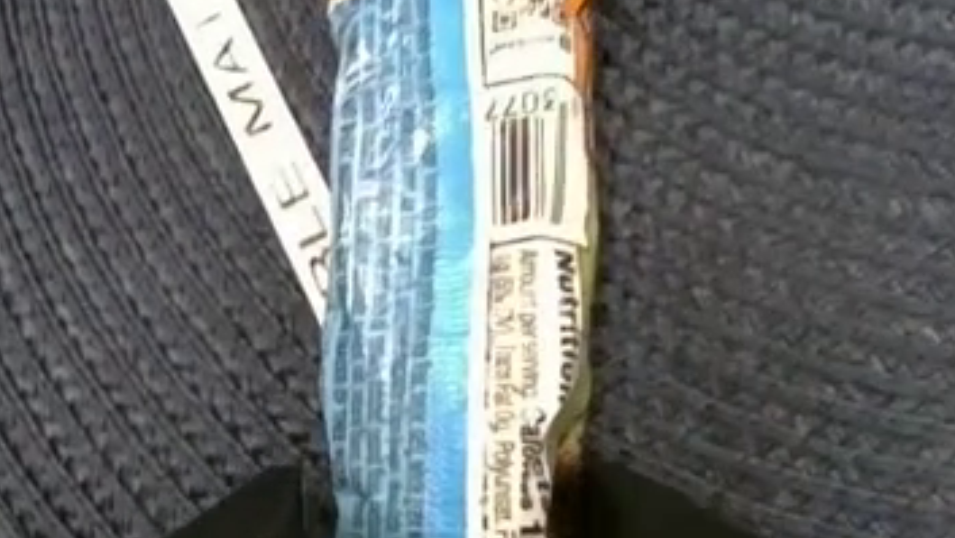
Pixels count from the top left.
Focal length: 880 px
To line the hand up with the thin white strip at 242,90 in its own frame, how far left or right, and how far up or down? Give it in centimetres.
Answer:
Left by 2.9 centimetres and up by 4.8 centimetres.
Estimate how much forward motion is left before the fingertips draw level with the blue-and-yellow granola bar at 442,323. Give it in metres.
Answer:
About 0.006 metres.
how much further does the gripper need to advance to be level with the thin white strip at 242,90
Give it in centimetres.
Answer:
About 4.0 centimetres.
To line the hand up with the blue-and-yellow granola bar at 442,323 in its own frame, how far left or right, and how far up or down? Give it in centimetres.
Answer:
Left by 0.1 centimetres and up by 2.2 centimetres.
